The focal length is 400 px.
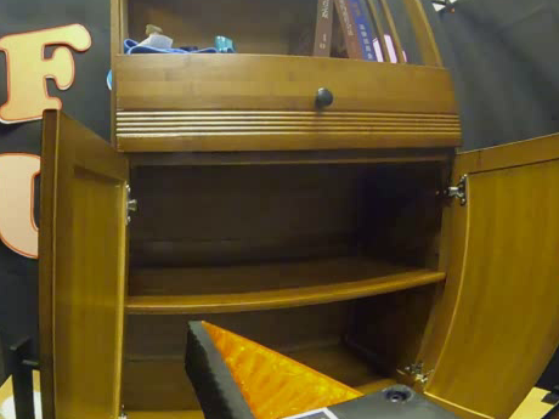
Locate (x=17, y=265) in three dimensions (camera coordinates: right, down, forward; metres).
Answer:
(-0.668, 0.194, 0.849)

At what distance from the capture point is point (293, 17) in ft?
3.069

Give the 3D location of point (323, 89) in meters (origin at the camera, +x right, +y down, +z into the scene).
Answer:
(0.072, -0.179, 0.521)

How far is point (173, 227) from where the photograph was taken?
793mm

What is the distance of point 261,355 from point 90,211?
18.5 centimetres

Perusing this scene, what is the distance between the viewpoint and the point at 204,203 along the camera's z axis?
0.811 m

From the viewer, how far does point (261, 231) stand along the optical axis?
34.16 inches

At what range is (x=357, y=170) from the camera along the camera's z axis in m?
0.943

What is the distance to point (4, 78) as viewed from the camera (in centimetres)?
79.6

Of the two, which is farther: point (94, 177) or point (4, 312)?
point (4, 312)

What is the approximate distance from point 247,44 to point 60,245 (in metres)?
0.882

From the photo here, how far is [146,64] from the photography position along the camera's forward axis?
462mm

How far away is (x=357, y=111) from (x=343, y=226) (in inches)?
17.24

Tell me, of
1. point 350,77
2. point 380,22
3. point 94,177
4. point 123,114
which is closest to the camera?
point 94,177

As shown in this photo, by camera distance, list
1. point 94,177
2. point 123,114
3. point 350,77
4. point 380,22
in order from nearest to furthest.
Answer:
point 94,177 < point 123,114 < point 350,77 < point 380,22

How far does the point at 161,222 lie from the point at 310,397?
2.375ft

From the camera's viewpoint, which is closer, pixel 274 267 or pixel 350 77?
pixel 350 77

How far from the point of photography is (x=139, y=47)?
521 mm

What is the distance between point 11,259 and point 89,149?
0.844 m

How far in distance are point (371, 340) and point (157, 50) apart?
83.9cm

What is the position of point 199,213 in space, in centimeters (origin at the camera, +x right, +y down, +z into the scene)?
(-16.8, 0.8, 81.0)

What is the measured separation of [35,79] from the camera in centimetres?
82.3

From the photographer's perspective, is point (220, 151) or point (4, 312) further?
point (4, 312)
